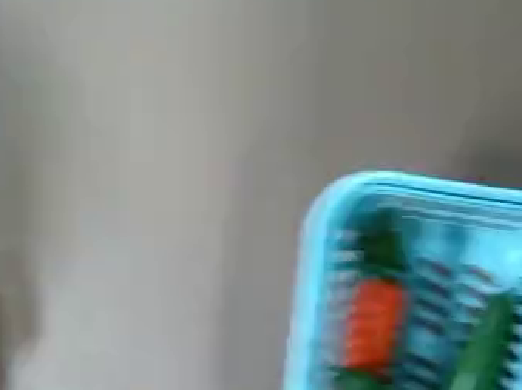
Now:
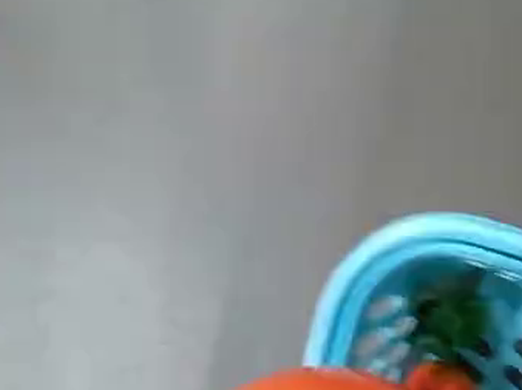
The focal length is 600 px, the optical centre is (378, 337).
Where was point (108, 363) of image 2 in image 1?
[144, 323]
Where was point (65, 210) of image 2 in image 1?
[97, 219]
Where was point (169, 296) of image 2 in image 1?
[183, 268]
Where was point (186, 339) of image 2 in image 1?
[199, 296]
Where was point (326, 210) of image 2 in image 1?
[285, 193]
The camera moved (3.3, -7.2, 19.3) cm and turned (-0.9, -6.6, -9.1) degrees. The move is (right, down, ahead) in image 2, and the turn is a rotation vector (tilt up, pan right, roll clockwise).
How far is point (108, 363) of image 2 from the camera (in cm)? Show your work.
Same point in image 1: (144, 323)
Lens distortion: small
Without the rotation = (144, 323) rotated by (0.9, 6.6, 9.1) degrees = (226, 284)
Parallax in x = 226 - 108 = 118 px
Pixels from centre = 226 - 378 = -152 px
Depth = (focal length · move right - pixels from centre · move ahead) / parallax = (600 · 3.3 - (-152) · 19.3) / 118 = (1980 - (-2933.6)) / 118 = 4913.6 / 118 = 41.6 cm
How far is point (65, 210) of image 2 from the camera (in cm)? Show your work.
Same point in image 1: (97, 219)
Lens distortion: small
Without the rotation = (97, 219) rotated by (0.9, 6.6, 9.1) degrees = (198, 179)
Parallax in x = 198 - 65 = 133 px
Pixels from centre = 198 - 378 = -180 px
Depth = (focal length · move right - pixels from centre · move ahead) / parallax = (600 · 3.3 - (-180) · 19.3) / 133 = (1980 - (-3474)) / 133 = 5454 / 133 = 41.0 cm
